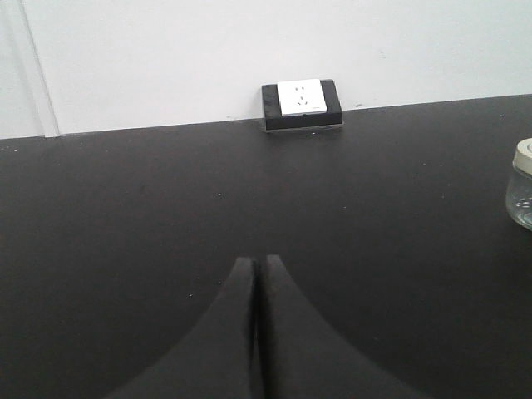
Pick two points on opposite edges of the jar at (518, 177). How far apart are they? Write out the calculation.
Real size ~ 8.0 cm
Edge pixels: (518, 144), (518, 223)
Apparent size = 223 - 144 = 79 px
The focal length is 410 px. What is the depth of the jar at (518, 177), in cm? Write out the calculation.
Distance = focal length * real size / apparent size = 410 * 8.0 / 79 = 41.5 cm
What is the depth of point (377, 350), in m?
0.303
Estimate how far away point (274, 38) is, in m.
0.794
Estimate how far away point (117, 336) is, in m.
0.331
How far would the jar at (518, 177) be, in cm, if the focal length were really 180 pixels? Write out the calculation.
Distance = focal length * real size / apparent size = 180 * 8.0 / 79 = 18.2 cm
